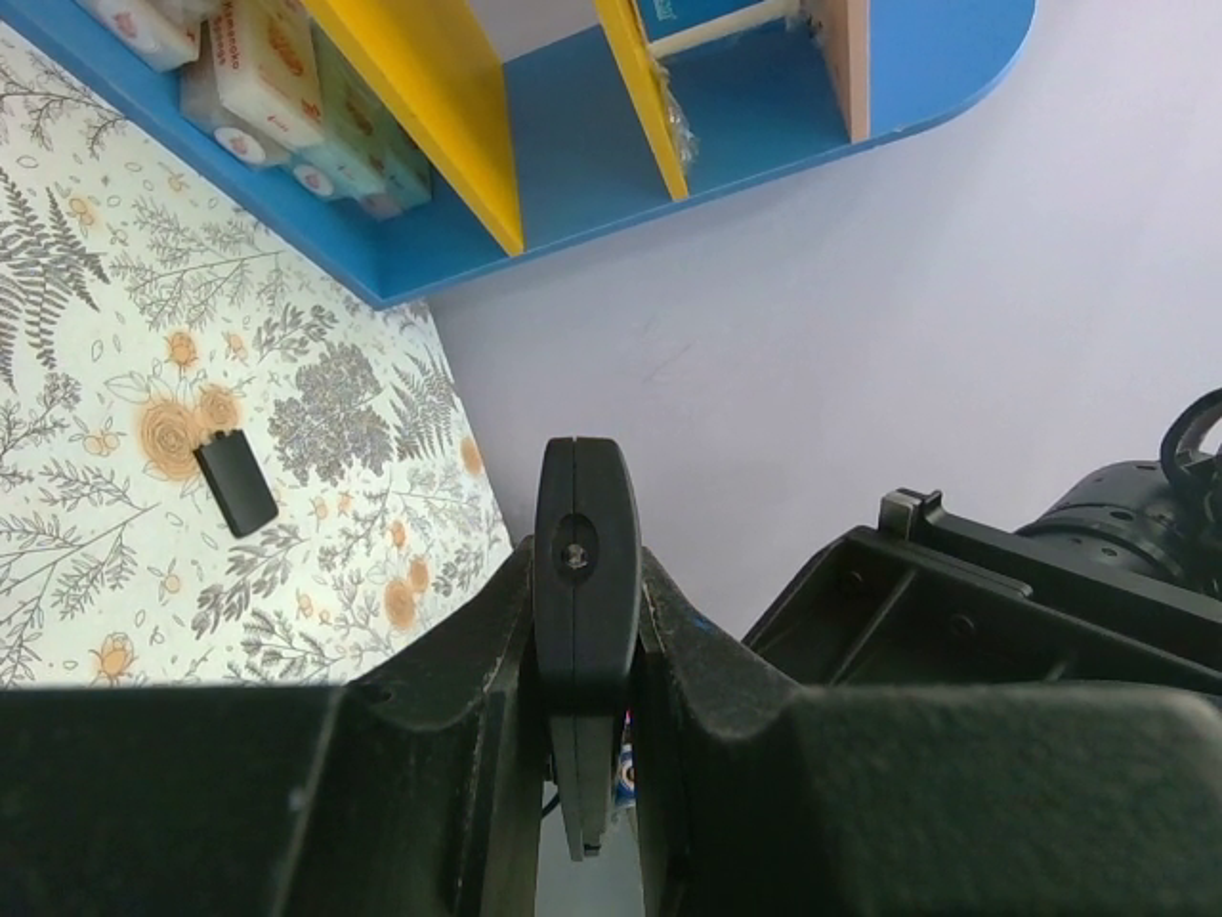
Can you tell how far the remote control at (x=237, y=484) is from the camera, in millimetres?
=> The depth of the remote control at (x=237, y=484) is 427 millimetres.
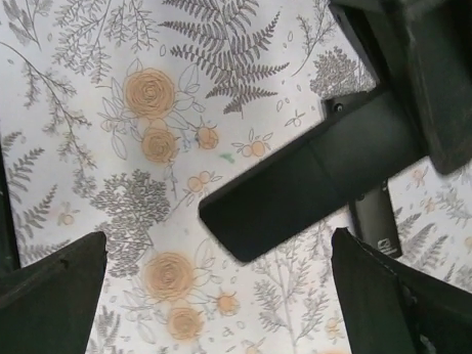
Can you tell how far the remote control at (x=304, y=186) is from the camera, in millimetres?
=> The depth of the remote control at (x=304, y=186) is 169 millimetres.
